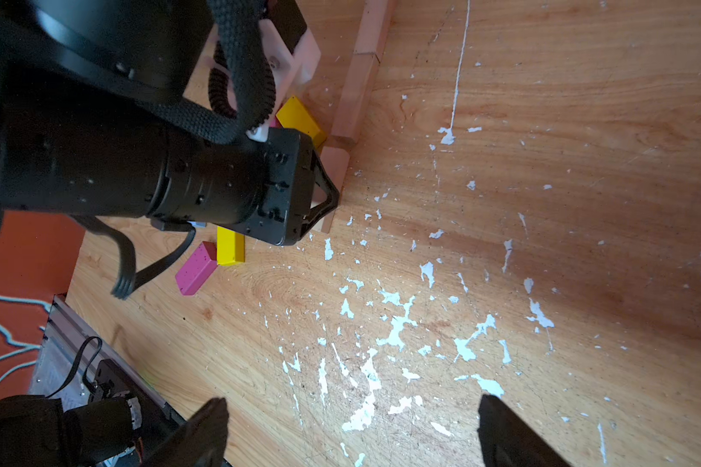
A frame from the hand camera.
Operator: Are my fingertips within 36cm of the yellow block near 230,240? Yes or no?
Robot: yes
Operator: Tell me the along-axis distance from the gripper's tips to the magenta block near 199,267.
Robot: about 22.7cm
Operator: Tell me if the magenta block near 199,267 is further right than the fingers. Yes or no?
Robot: no
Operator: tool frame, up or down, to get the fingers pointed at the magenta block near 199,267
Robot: down
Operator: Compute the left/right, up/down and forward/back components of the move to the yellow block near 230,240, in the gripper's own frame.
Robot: 14.0cm left, 4.6cm down and 22.6cm forward
